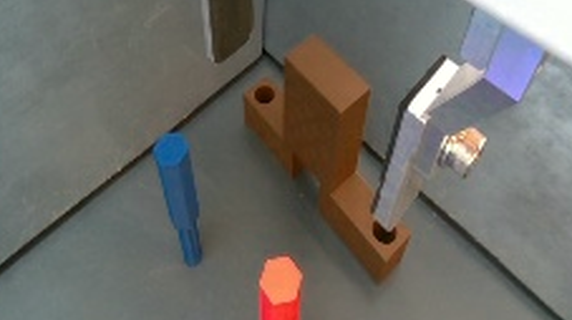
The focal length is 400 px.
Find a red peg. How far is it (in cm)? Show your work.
Position in the image: (280, 280)
Edge pixels: (260, 318), (298, 318)
Size in the image = 298 - 260 = 38 px
Real size ≈ 2.1 cm
Distance from the camera = focal length × real size / size in the image = 400 × 2.1 / 38 = 22.1 cm
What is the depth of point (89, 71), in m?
0.34
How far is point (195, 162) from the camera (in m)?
0.38
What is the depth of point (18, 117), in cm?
31.9
